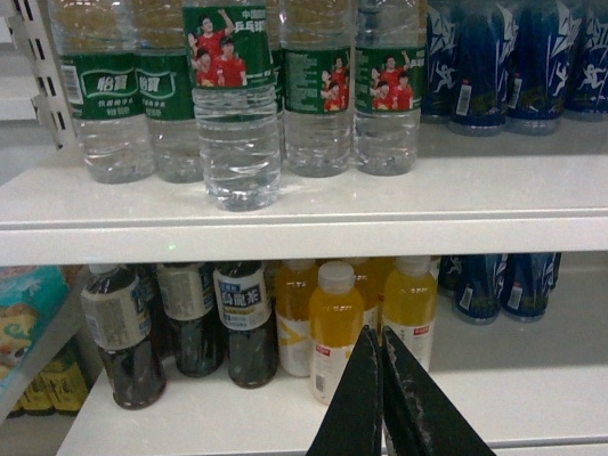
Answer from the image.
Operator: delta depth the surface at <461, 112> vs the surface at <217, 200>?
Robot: 17.0 centimeters.
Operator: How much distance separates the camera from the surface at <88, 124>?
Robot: 42.2 centimeters.
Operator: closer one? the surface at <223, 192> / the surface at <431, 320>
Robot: The surface at <223, 192>.
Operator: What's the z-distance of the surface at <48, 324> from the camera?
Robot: 63.7 centimeters.
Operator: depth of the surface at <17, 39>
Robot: 63.2 centimeters.
